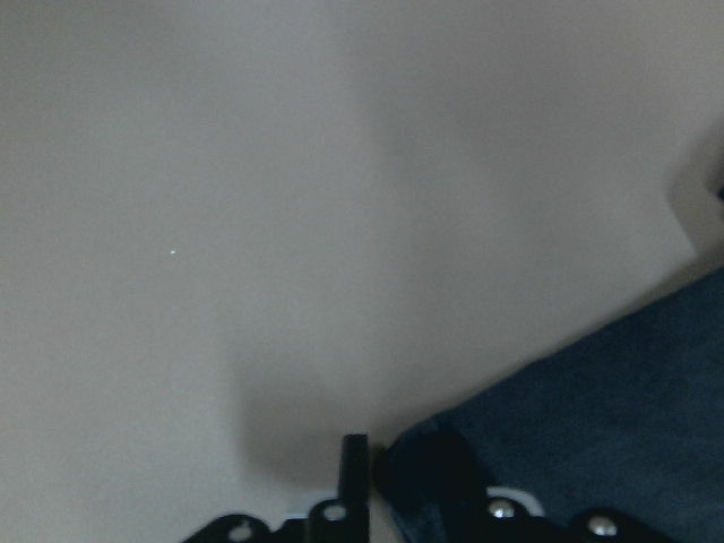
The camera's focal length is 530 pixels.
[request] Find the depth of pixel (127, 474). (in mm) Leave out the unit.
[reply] 144
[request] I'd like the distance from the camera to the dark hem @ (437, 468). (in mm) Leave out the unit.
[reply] 146
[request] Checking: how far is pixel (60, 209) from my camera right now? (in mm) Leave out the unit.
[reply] 151
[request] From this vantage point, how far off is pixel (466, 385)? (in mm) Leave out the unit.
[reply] 156
